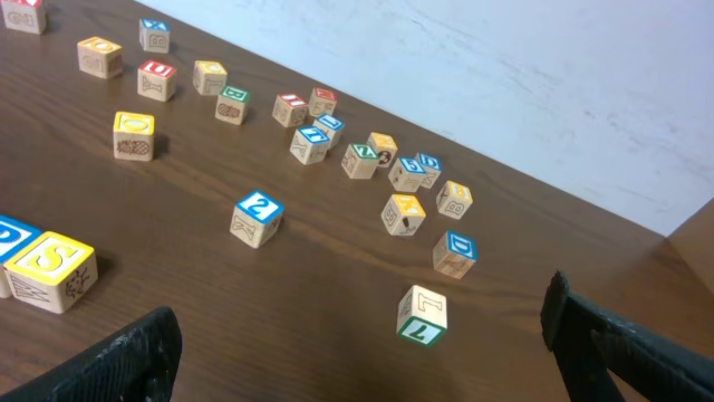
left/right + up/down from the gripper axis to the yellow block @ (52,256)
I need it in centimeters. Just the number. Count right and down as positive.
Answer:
-17.2, 4.3
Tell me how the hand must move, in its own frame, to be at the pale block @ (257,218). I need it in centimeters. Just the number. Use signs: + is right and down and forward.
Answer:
-7.6, 6.0, 17.8
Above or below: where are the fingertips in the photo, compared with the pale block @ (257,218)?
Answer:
Below
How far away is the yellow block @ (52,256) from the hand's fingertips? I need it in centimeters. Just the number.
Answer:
20.4
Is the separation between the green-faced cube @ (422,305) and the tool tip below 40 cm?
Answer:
Yes
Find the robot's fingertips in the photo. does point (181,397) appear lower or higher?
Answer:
Lower
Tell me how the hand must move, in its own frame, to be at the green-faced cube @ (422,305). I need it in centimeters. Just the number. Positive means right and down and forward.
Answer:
5.2, 11.9, 14.8
